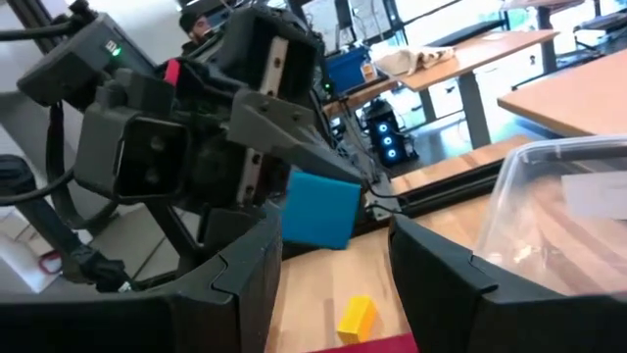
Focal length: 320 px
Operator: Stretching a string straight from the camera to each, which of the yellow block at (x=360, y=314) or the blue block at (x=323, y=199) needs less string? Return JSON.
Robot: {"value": "the blue block"}
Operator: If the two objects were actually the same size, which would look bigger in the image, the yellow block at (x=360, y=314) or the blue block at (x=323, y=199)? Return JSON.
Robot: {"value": "the blue block"}
